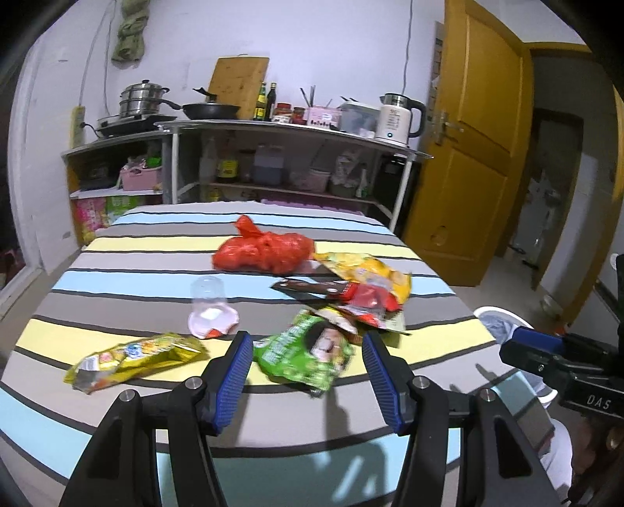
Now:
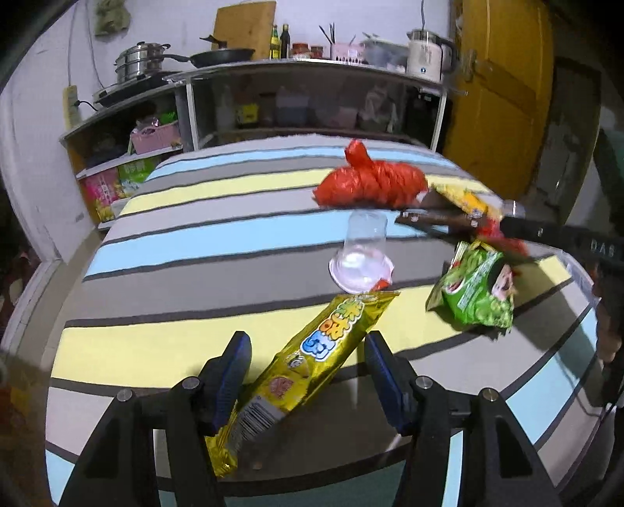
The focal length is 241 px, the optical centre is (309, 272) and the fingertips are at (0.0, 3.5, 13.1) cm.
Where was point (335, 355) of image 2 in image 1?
[140, 361]
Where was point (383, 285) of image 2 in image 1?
[217, 335]
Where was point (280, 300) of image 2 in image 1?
[147, 331]
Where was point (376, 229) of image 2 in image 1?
[209, 291]
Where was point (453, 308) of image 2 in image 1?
[260, 360]
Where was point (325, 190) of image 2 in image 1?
[218, 255]
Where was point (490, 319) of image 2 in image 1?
[297, 376]
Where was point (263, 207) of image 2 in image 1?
[175, 264]
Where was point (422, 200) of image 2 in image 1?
[317, 266]
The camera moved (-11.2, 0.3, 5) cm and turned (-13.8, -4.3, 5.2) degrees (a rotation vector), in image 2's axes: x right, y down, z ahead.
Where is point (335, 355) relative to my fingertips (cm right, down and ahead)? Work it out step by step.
Same point in image 1: (140, 361)
Lens distortion: too large to triangulate
Depth ≈ 10.6 cm
Right of the camera ≈ 1.2 cm
Down from the camera ≈ 3.8 cm
From the fingertips = (right, down, depth) − fingertips = (1.2, 3.8, 10.6) − (0.0, 3.5, 13.1) = (1.2, 0.3, -2.5) cm
Between the fingers? yes
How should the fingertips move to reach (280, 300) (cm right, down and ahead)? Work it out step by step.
Same point in image 1: (147, 331)
Lens distortion: too large to triangulate
Depth ≈ 15.5 cm
Right of the camera = (x − centre x) × depth ÷ focal length = (280 − 309) × 15.5 ÷ 241 = -1.9 cm
Down from the camera = (y − centre y) × depth ÷ focal length = (300 − 272) × 15.5 ÷ 241 = 1.8 cm
From the fingertips = (right, down, depth) − fingertips = (-1.9, 1.8, 15.5) − (0.0, 3.5, 13.1) = (-1.9, -1.7, 2.4) cm
Between the fingers? no
